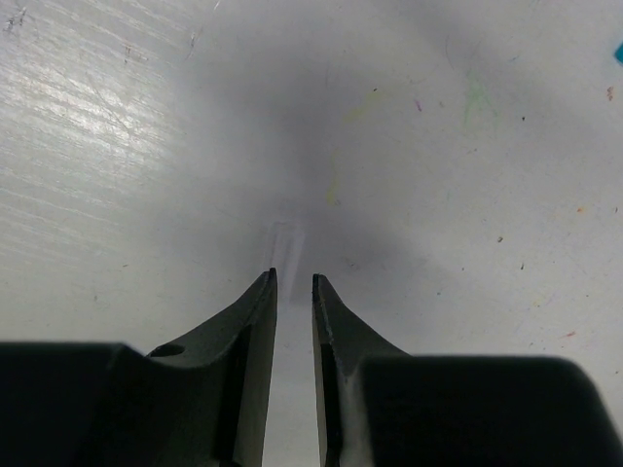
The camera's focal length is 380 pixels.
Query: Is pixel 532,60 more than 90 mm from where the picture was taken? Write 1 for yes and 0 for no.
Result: 1
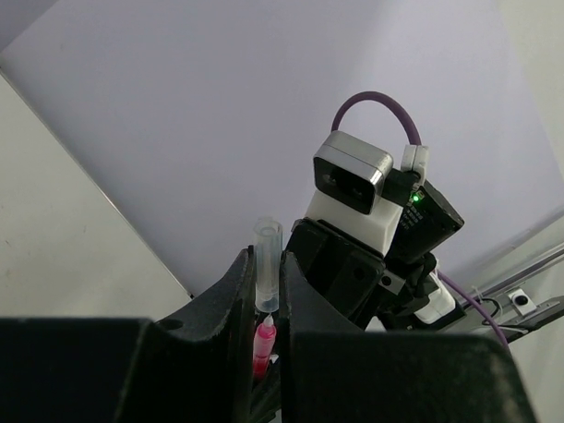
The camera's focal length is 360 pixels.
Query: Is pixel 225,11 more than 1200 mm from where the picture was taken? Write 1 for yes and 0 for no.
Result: 0
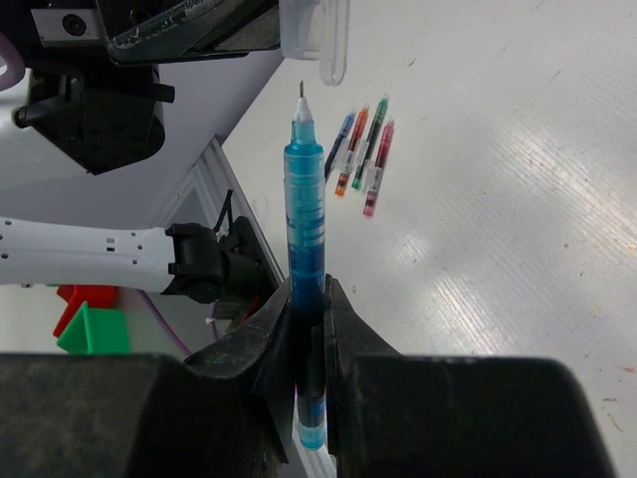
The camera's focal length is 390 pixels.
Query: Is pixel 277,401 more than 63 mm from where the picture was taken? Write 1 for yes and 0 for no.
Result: 1
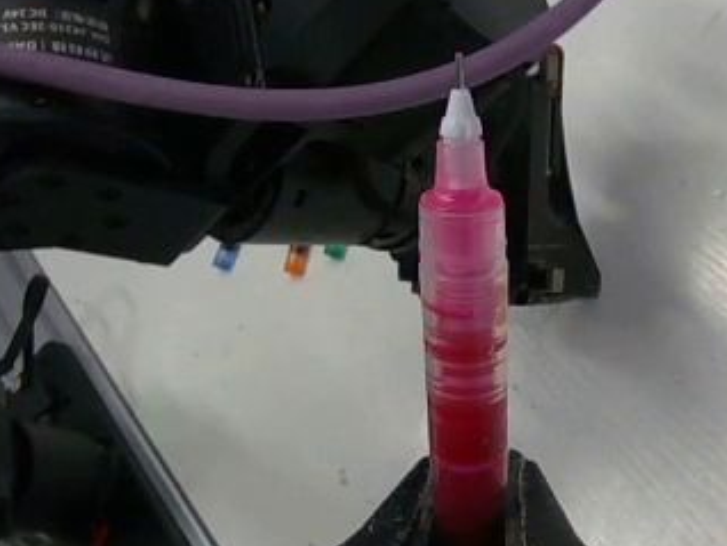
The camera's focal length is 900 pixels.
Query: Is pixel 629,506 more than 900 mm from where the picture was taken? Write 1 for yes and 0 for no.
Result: 0
